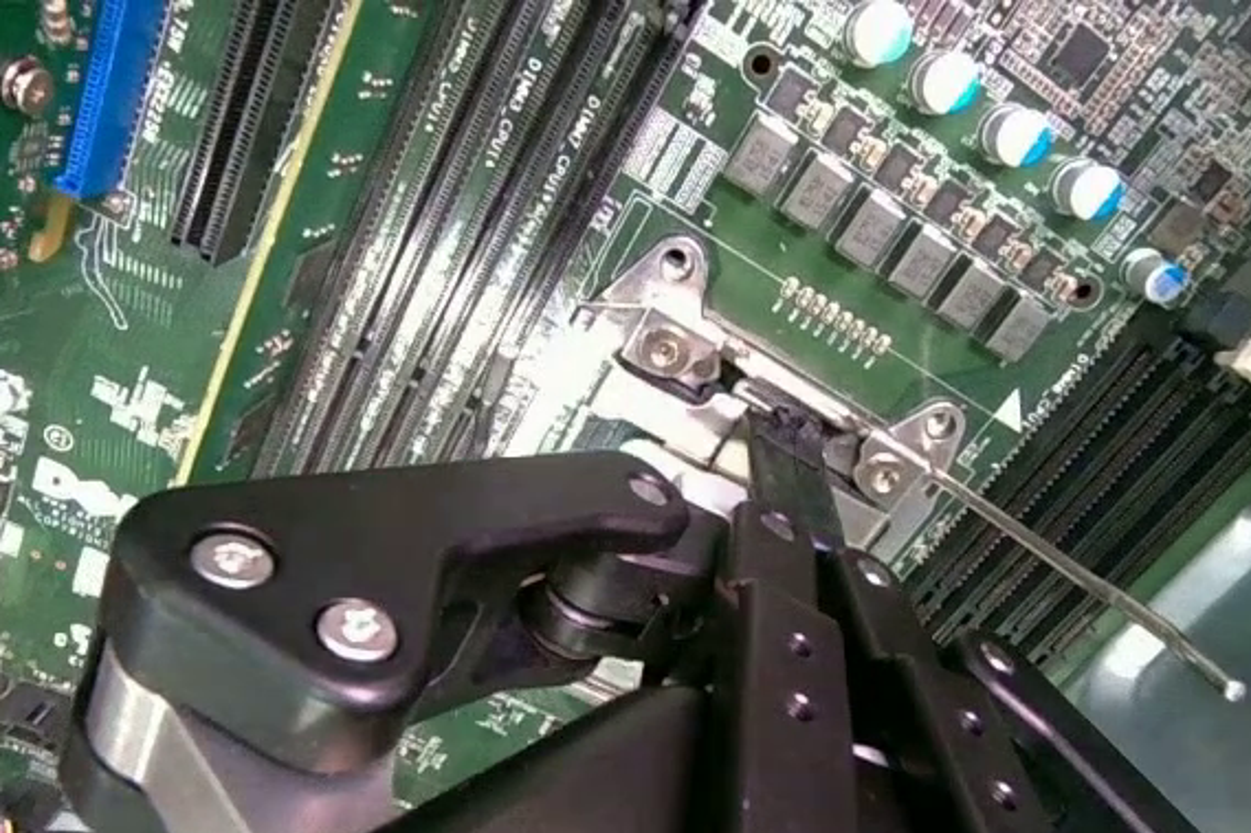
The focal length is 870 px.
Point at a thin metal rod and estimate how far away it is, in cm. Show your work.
Location: (990, 511)
Edge pixels: (942, 471), (1244, 694)
Apparent size = √((1244 - 942)² + (694 - 471)²) = 375 px
Actual size ≈ 6.9 cm
Distance = focal length × actual size / apparent size = 870 × 6.9 / 375 = 16.0 cm
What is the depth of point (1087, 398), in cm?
15.2
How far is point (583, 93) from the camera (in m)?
0.13
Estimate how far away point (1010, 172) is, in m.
0.14
